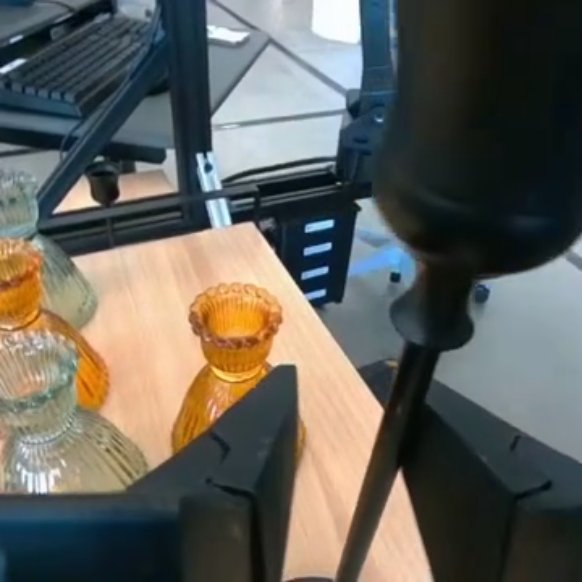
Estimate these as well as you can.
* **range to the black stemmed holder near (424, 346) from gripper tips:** 3.9 centimetres
